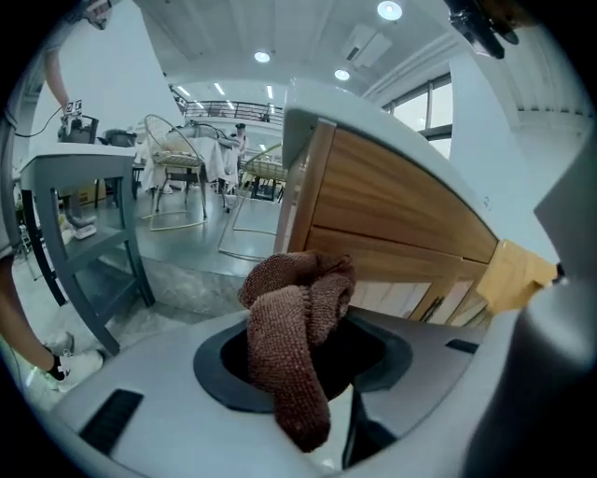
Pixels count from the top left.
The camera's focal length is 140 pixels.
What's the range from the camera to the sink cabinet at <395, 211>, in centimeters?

The camera is 10.4 centimeters from the sink cabinet at <395, 211>.

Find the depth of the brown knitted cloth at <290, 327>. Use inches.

I'd say 2.4 inches.

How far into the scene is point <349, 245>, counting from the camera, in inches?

Depth: 4.4 inches.

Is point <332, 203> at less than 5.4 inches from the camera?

yep

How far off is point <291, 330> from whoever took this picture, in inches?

I'd estimate 2.4 inches.

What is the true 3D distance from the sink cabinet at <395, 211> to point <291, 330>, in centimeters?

It's about 11.5 centimeters.

